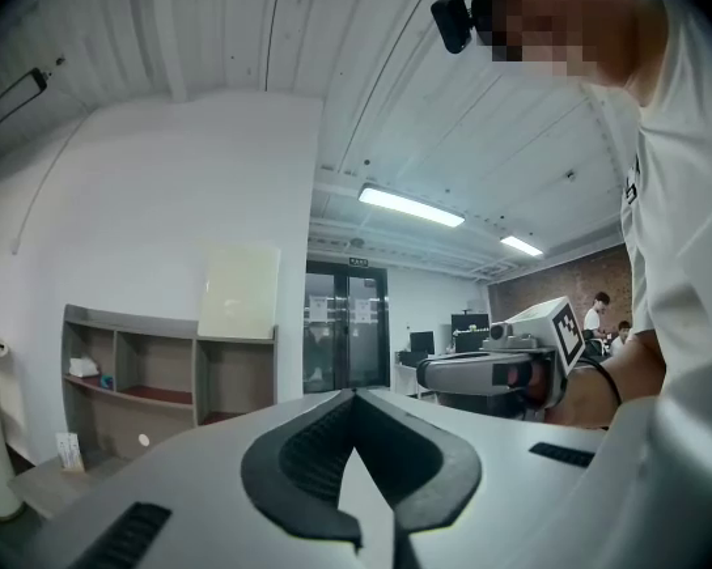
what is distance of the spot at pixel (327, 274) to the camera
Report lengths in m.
3.81 m.
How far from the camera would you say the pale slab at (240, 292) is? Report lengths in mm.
597 mm.
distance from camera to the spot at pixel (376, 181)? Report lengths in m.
2.00 m.
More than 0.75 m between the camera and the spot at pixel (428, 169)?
Yes.
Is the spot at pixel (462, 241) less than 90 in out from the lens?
No.
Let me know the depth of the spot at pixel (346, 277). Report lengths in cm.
393 cm.
